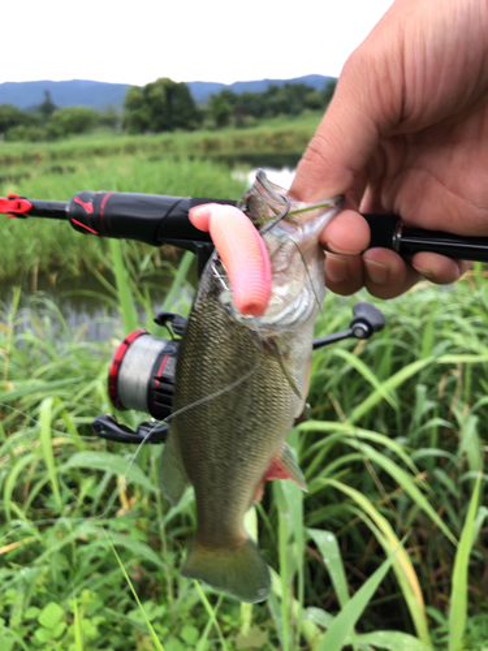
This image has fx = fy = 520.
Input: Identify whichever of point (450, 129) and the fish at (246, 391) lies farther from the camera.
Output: Point (450, 129)
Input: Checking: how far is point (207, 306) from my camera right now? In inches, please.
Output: About 11.8 inches
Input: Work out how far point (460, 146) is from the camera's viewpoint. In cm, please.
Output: About 41.5 centimetres
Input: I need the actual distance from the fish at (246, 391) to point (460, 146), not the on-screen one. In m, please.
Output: About 0.270 metres
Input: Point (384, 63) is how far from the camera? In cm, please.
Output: About 33.6 centimetres
